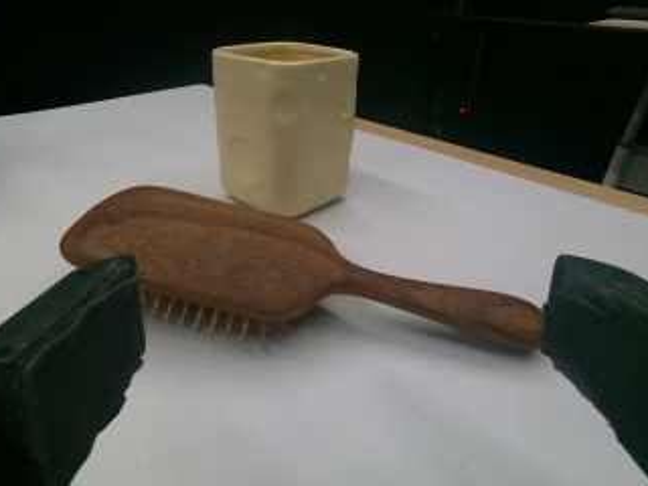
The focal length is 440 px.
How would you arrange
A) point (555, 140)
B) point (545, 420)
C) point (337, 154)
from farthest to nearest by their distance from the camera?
point (555, 140)
point (337, 154)
point (545, 420)

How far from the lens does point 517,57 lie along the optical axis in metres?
1.62

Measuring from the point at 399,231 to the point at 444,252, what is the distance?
1.41 inches

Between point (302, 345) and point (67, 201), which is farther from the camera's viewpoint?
point (67, 201)

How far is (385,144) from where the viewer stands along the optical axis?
47.8 cm

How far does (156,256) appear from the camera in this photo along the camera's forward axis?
198mm

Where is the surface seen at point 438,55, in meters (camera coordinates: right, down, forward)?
(0.424, -0.698, 1.654)

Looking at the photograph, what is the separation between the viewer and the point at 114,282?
0.249 ft

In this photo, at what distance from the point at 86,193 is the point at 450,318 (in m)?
0.29

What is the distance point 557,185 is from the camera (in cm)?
45.0

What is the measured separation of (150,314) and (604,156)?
5.569 ft

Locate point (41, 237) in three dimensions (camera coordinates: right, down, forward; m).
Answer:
(-0.189, -0.003, 0.285)

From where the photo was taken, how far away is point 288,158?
0.29 meters

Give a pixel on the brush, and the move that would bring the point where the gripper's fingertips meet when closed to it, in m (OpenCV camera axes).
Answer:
(241,264), offset (-0.041, 0.003, 0.086)

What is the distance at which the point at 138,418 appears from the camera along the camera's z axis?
0.17 m

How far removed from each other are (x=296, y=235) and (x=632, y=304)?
16.4 cm

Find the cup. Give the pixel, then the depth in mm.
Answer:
(284, 126), 277 mm

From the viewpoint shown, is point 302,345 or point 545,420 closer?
point 545,420

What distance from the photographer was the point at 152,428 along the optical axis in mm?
170
